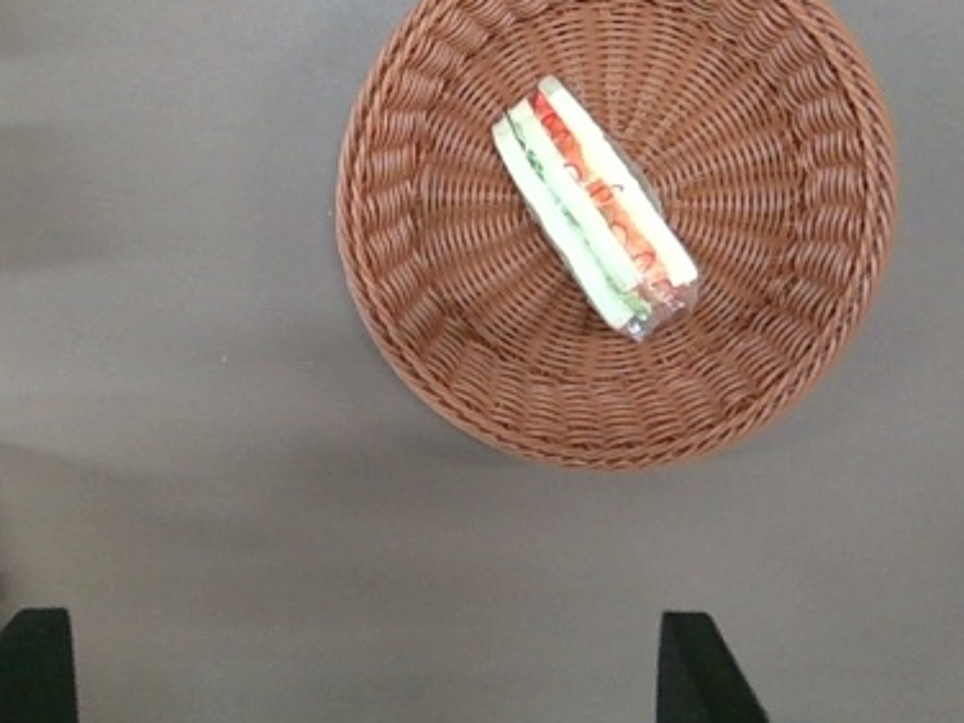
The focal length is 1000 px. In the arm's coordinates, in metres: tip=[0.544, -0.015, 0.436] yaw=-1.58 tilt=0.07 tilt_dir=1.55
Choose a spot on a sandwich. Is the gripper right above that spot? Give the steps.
Sandwich: at (598, 208)
Spot straight below the gripper: (472, 278)
Offset right in the picture ≈ 0.066 m
Offset up in the picture ≈ 0.047 m
Picture right, in the arm's axes = (cos(yaw), sin(yaw)) = (cos(-1.58), sin(-1.58)) = (-0.009, -1.000)
Picture up, in the arm's axes = (-sin(yaw), cos(yaw)) = (1.000, -0.009)
Move = offset right × picture right + offset up × picture up = 0.066 × (-0.009, -1.000) + 0.047 × (1.000, -0.009) = (0.046, -0.066) m
Target = tip + move = (0.544, -0.015) + (0.046, -0.066) = (0.590, -0.081) m
Distance to move = √(0.046² + (-0.066)²) = 0.080 m
Lined up (within 0.02 m)? 0.080 ≥ 0.02, so no
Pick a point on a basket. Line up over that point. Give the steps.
Basket: at (749, 16)
Spot straight below the gripper: (472, 278)
Offset right in the picture ≈ 0.148 m
Offset up in the picture ≈ 0.143 m
Picture right, in the arm's axes = (cos(yaw), sin(yaw)) = (cos(-1.58), sin(-1.58)) = (-0.009, -1.000)
Picture up, in the arm's axes = (-sin(yaw), cos(yaw)) = (1.000, -0.009)
Move = offset right × picture right + offset up × picture up = 0.148 × (-0.009, -1.000) + 0.143 × (1.000, -0.009) = (0.142, -0.149) m
Target = tip + move = (0.544, -0.015) + (0.142, -0.149) = (0.686, -0.164) m
Distance to move = √(0.142² + (-0.149)²) = 0.206 m
Lined up to begin with (within 0.02 m)? 0.206 ≥ 0.02, so no
